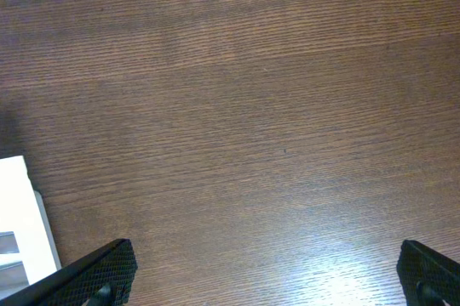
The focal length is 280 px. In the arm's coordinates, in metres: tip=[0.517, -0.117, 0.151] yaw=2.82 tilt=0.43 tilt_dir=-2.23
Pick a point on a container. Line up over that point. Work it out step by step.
Container: at (11, 204)
Where the gripper would land: (238, 186)
Error right in the image ~ -0.151 m
Error up in the image ~ -0.002 m
Image right, in the arm's axes = (cos(yaw), sin(yaw)) = (cos(2.82), sin(2.82)) = (-0.949, 0.316)
Image up, in the arm's axes = (-sin(yaw), cos(yaw)) = (-0.316, -0.949)
Move = error right * image right + error up * image up = -0.151 * (-0.949, 0.316) + (-0.002) * (-0.316, -0.949) = (0.144, -0.046) m
New position = tip + move = (0.517, -0.117) + (0.144, -0.046) = (0.661, -0.163) m
Length of the move = sqrt(0.144**2 + (-0.046)**2) = 0.151 m
Lined up already (within 0.02 m)? 0.151 >= 0.02, so no
